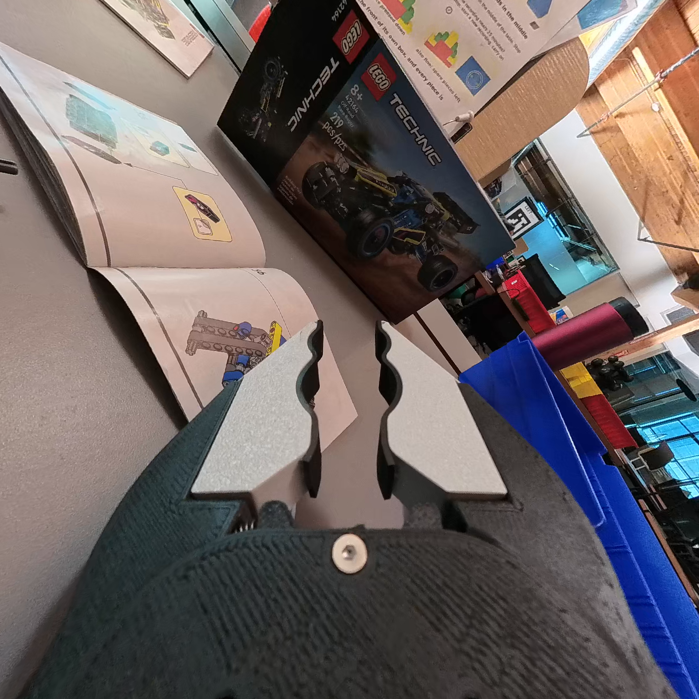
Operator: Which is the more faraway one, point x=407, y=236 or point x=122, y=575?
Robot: Point x=407, y=236
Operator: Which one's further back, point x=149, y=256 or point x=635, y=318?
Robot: Point x=635, y=318
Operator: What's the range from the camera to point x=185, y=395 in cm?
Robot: 12 cm
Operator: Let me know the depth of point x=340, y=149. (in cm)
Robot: 25 cm
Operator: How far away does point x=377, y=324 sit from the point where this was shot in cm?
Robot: 13 cm
